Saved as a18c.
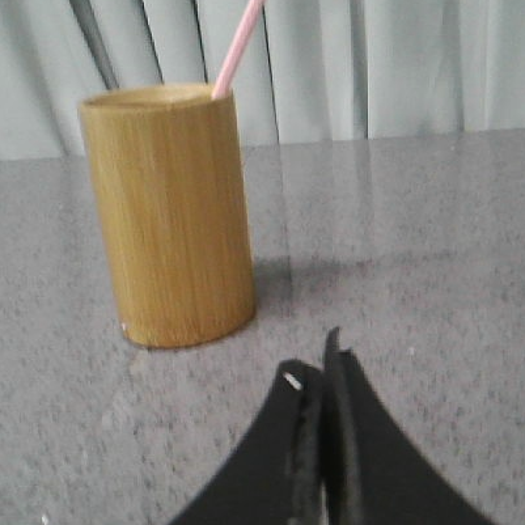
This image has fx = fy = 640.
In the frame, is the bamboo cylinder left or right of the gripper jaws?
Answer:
left
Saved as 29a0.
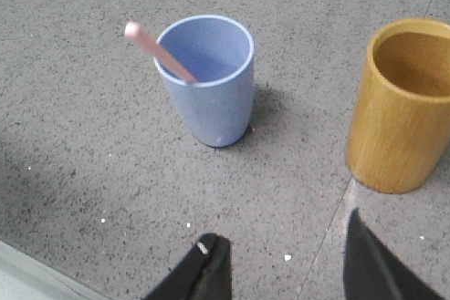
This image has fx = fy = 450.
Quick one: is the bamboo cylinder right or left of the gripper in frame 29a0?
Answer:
right
